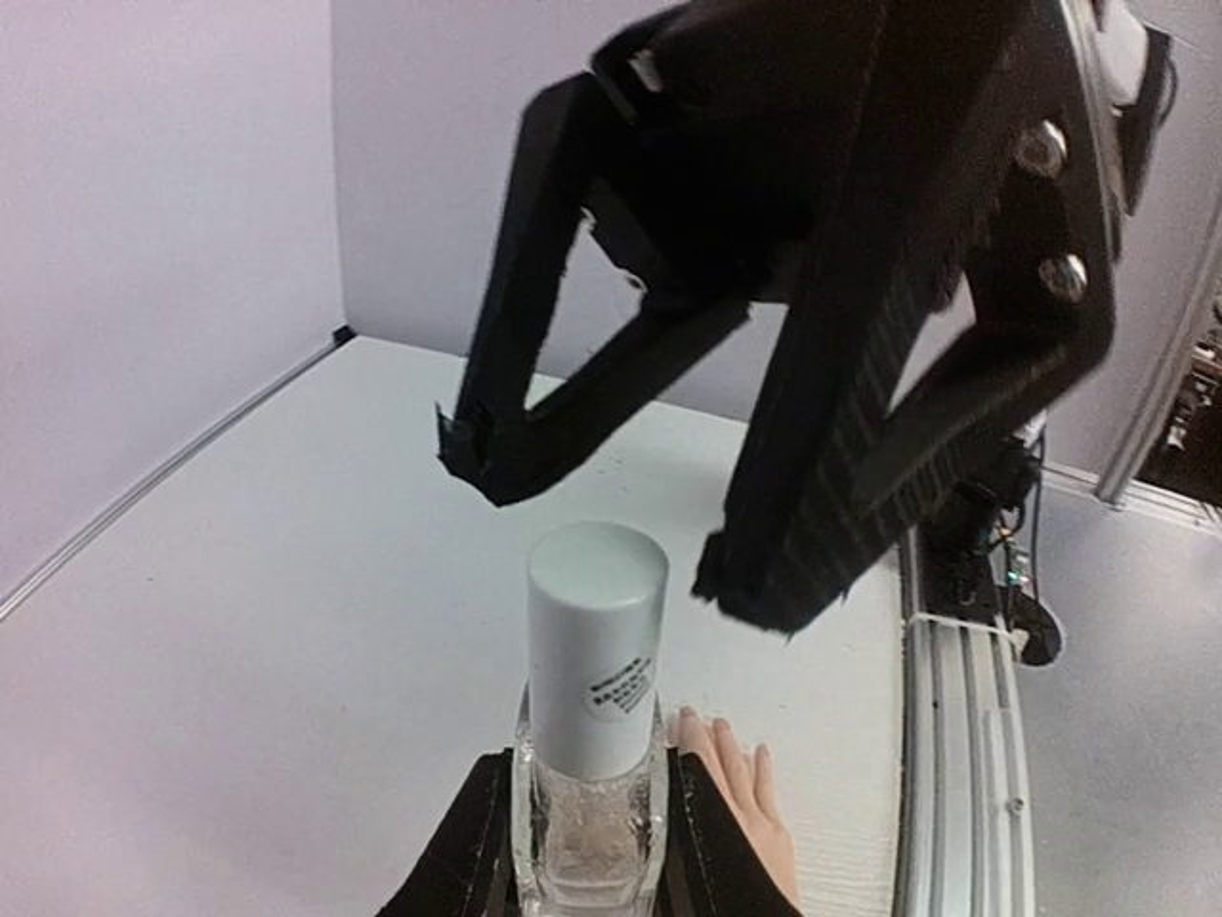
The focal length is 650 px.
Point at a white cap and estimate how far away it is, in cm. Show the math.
Position in the image: (596, 572)
Opposite edges: (529, 651), (657, 651)
Apparent size = 657 - 529 = 128 px
Physical size: about 1.4 cm
Distance from the camera = focal length * physical size / apparent size = 650 * 1.4 / 128 = 7.1 cm
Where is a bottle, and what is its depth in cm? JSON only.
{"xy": [587, 810], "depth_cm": 7.4}
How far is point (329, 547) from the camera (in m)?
0.519
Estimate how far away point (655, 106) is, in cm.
11.3
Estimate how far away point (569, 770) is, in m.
0.075
